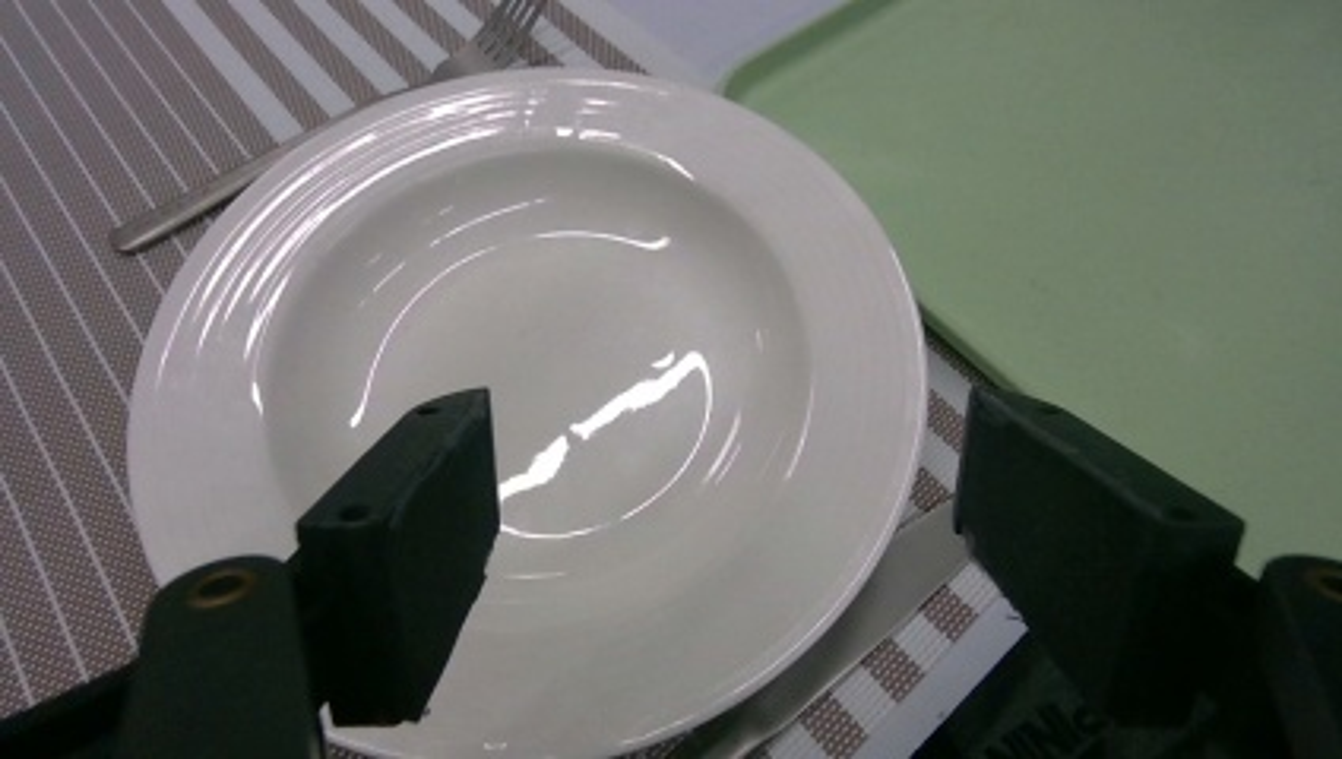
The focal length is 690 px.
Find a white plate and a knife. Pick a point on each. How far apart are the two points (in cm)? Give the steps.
White plate: at (564, 238), depth ≈ 23.7 cm
Knife: at (925, 561), depth ≈ 19.7 cm
Difference in the image plane ≈ 14.9 cm
Depth difference = 23.7 - 19.7 = 4.0 cm
Distance = sqrt(difference in the image plane^2 + depth difference^2) = sqrt(14.9^2 + 4.0^2) = 15.4 cm
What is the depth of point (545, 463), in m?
0.202
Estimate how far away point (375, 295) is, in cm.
21.9
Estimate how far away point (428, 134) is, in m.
0.231
